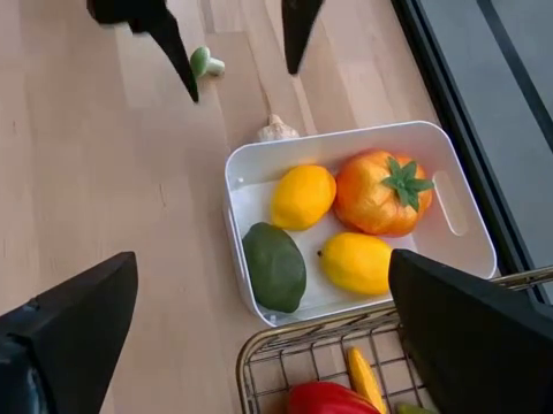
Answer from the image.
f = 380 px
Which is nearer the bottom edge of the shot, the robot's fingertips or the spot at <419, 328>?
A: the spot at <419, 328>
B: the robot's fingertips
A
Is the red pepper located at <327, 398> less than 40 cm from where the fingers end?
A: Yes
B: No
A
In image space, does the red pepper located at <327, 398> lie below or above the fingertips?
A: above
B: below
B
